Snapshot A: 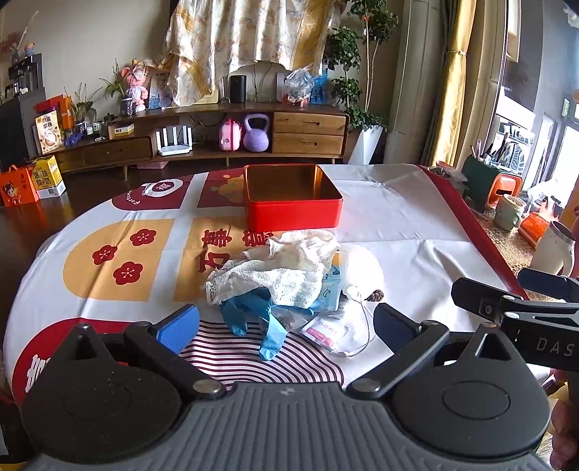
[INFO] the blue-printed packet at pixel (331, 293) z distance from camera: 13.1 inches
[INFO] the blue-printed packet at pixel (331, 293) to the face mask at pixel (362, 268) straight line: 2.2 inches
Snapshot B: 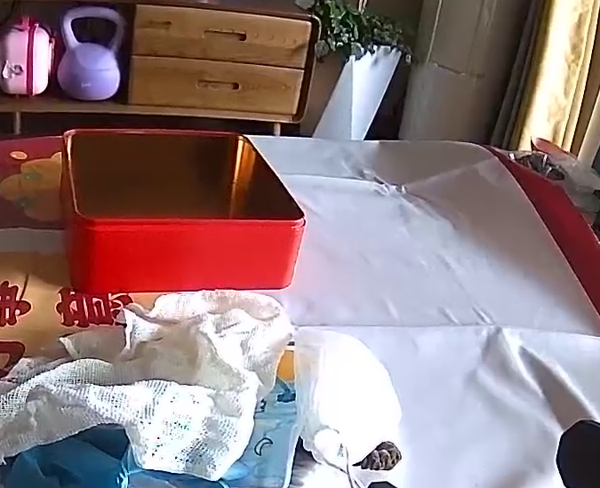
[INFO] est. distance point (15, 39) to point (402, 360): 61.2 inches
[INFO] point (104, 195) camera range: 24.5 inches
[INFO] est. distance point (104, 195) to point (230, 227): 7.4 inches
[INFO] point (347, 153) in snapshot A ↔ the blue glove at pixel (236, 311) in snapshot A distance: 71.9 inches
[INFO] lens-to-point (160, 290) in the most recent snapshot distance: 19.8 inches
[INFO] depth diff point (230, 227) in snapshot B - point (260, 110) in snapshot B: -56.2 inches
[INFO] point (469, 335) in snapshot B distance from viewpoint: 21.0 inches
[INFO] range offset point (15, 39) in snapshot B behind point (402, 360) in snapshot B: 45.1 inches
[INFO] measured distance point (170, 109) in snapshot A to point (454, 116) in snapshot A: 77.5 inches
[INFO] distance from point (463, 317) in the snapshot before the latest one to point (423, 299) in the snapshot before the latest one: 3.0 inches
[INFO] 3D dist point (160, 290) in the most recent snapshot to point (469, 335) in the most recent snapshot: 10.0 inches
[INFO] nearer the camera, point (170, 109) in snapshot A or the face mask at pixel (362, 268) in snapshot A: The face mask at pixel (362, 268) in snapshot A
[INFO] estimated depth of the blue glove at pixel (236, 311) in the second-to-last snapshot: 12.5 inches
